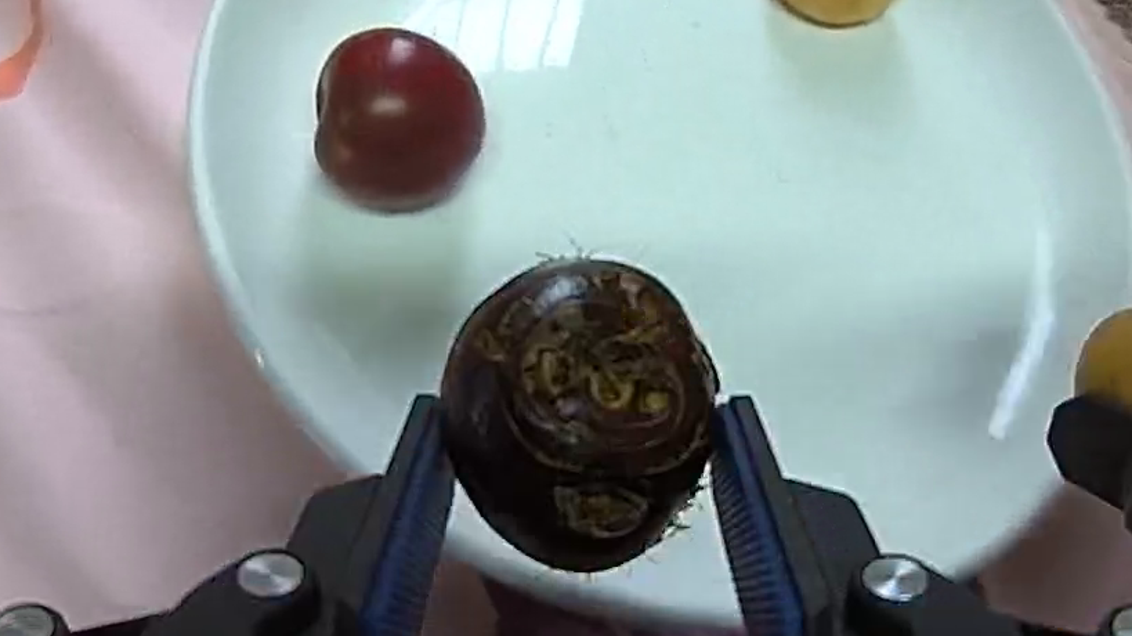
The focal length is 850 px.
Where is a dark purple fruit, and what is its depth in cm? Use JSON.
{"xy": [575, 414], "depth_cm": 10.6}
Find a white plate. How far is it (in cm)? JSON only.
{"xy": [718, 208], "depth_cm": 21.8}
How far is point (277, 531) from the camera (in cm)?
16.4
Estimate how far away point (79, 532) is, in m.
0.15
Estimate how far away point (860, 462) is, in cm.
18.7
